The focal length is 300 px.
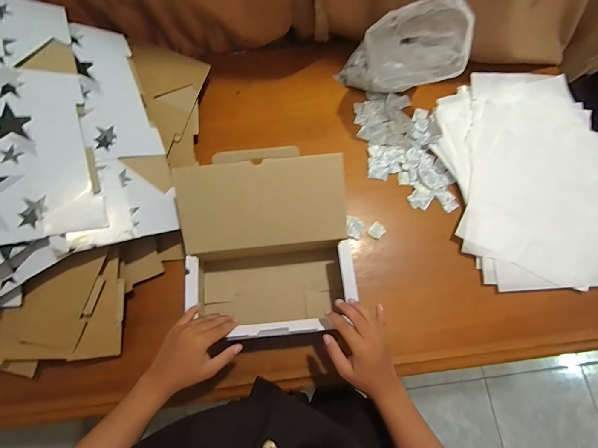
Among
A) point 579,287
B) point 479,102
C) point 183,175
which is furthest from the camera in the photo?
point 479,102

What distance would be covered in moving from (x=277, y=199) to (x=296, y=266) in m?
0.163

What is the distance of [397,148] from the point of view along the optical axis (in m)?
0.668

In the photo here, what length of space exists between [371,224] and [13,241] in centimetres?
59.4

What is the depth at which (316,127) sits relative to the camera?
0.707m

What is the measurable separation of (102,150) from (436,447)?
2.191 ft

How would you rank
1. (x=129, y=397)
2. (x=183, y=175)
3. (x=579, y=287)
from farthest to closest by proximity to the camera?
(x=579, y=287), (x=183, y=175), (x=129, y=397)

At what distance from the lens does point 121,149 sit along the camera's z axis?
1.775ft

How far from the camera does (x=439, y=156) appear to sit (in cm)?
65.3

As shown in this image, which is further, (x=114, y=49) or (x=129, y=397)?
(x=114, y=49)

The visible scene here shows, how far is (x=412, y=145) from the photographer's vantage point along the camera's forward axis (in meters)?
0.672

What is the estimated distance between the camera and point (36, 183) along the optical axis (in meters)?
0.461

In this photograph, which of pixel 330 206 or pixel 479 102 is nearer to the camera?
pixel 330 206

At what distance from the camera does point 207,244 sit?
1.755ft

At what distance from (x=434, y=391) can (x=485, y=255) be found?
2.835 ft

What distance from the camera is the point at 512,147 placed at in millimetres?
646

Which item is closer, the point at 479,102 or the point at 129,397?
the point at 129,397

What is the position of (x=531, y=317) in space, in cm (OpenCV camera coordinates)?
(43.6, 17.4, 57.0)

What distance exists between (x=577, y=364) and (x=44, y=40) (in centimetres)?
187.8

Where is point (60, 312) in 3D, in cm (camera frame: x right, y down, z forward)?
(-39.1, 14.5, 49.9)

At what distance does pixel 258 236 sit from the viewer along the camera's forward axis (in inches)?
21.29

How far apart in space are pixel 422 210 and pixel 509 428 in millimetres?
1094

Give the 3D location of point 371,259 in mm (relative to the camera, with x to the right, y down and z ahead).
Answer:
(145, 71, 611)
